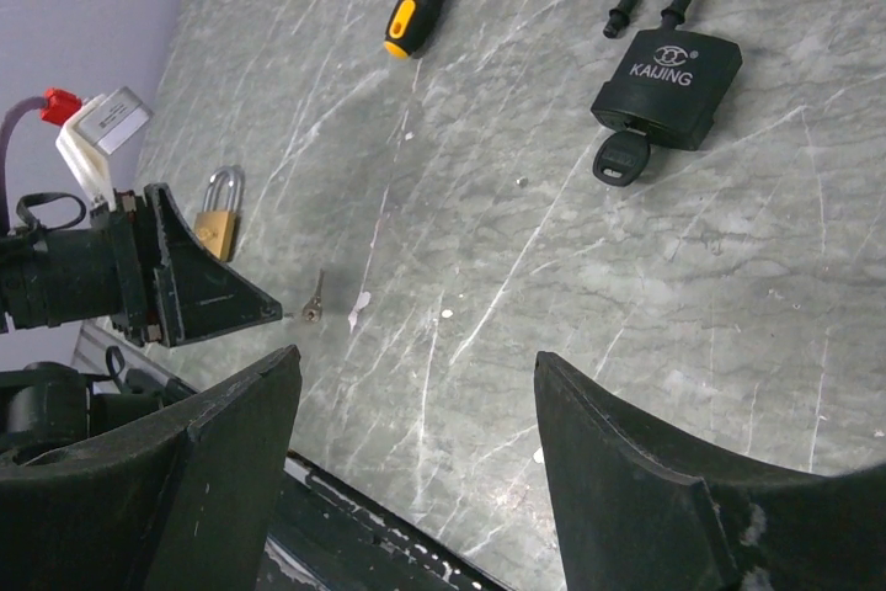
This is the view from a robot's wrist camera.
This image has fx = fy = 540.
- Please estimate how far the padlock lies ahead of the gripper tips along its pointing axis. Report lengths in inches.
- 12.4 inches.
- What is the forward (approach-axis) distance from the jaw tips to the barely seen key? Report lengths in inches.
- 7.3 inches.
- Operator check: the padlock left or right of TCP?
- Left.
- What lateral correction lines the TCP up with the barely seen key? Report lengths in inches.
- 3.7 inches left.
